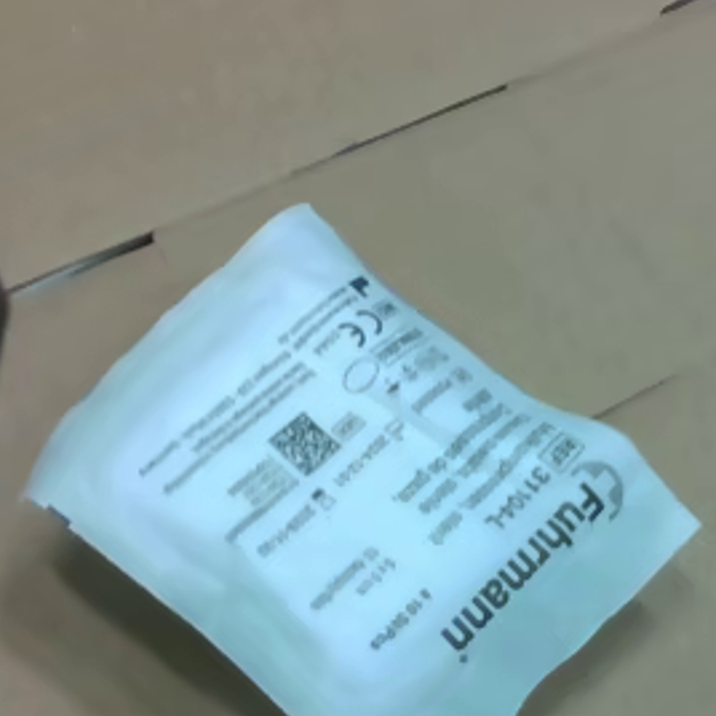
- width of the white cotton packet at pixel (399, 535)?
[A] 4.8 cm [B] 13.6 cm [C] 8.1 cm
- C
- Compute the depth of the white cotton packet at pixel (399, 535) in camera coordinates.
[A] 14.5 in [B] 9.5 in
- B
